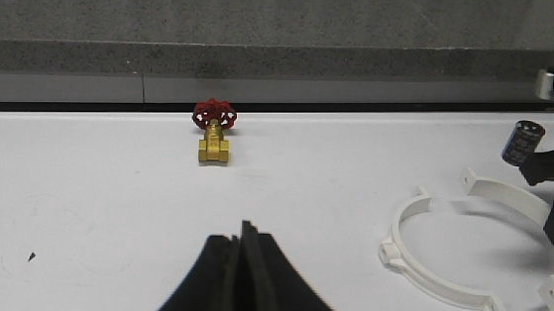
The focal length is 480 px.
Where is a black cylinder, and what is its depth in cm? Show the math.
Position in the image: (522, 140)
Opposite edges: (512, 165), (533, 122)
Apparent size = √((533 - 512)² + (165 - 122)²) = 48 px
True size ≈ 5.2 cm
Distance from the camera = focal length · true size / apparent size = 480 · 5.2 / 48 = 52.0 cm
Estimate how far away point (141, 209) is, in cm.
48.1
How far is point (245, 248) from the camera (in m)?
0.112
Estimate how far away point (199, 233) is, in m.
0.461
